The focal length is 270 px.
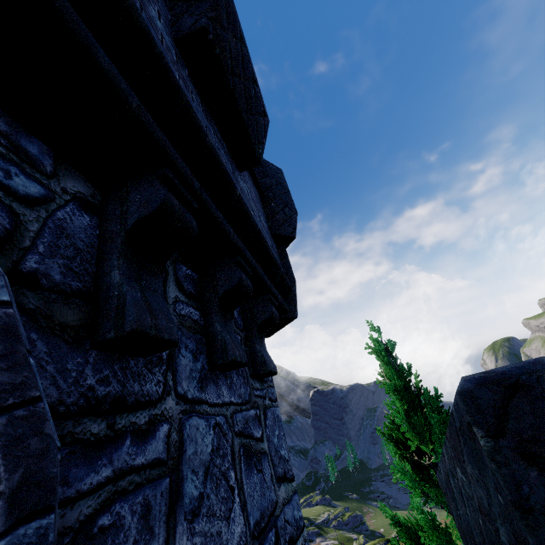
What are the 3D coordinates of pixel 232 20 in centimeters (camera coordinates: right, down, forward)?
(-35, -216, 233)

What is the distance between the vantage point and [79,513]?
2.75 feet

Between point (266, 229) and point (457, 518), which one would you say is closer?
point (457, 518)

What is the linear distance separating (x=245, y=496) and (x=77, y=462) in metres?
1.42

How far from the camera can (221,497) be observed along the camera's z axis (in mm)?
1589

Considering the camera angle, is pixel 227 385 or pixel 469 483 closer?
pixel 469 483

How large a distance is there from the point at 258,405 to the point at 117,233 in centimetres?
214

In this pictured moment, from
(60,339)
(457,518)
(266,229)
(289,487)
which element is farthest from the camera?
(266,229)

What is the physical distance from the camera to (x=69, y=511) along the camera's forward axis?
812 millimetres

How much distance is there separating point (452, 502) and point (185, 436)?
5.08 ft

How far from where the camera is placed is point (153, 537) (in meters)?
1.06

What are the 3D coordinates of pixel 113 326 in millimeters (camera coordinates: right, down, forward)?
(-624, 212, 1070)

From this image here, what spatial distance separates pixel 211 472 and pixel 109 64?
2042 millimetres

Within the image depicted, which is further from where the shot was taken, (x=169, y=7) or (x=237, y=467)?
(x=169, y=7)

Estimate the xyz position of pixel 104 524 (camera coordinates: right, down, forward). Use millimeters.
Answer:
(-554, 832, 897)

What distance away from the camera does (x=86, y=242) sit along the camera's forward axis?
1.22 m

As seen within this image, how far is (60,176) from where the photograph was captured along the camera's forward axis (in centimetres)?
120

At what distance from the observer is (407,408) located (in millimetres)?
6453

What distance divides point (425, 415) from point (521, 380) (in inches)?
265

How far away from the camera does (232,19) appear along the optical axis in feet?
7.70

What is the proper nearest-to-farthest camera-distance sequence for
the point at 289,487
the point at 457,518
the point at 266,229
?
1. the point at 457,518
2. the point at 289,487
3. the point at 266,229

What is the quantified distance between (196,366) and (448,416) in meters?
6.41

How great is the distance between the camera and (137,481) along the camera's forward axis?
1.07 meters
